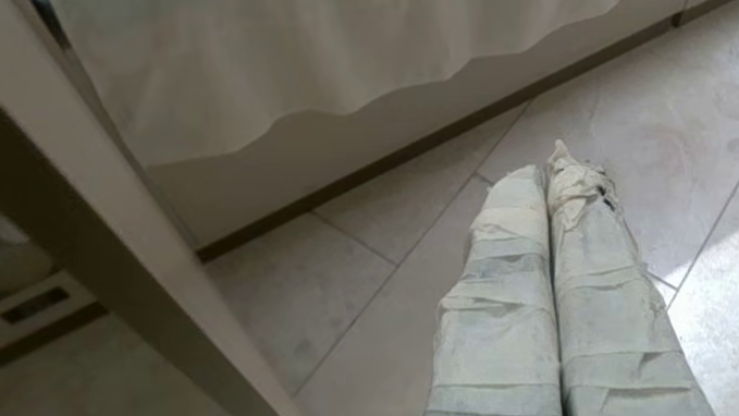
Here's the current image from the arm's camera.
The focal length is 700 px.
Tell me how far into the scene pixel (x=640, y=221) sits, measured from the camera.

97.3 cm, roughly.

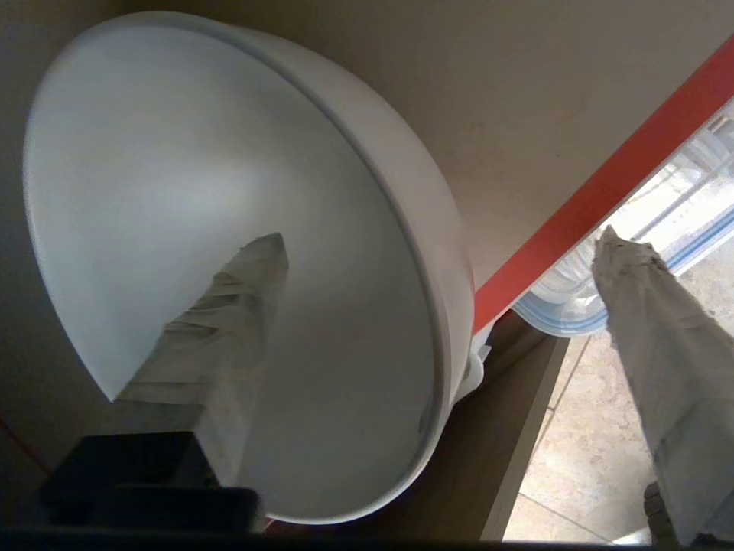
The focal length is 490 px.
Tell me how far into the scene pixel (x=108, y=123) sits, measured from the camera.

13.6 cm, roughly.

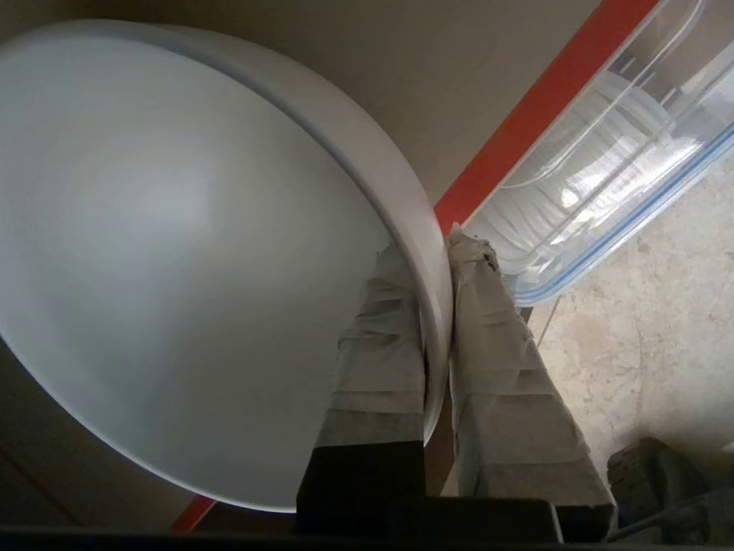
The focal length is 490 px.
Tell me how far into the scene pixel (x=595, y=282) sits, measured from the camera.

63.0 cm, roughly.

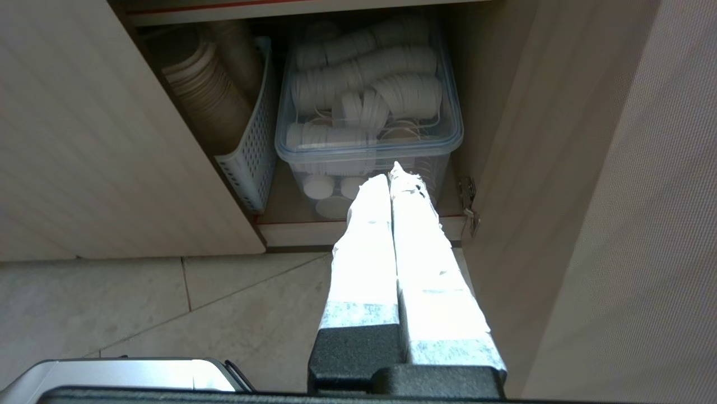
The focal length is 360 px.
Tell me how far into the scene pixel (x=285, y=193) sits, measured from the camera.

79.5 cm, roughly.

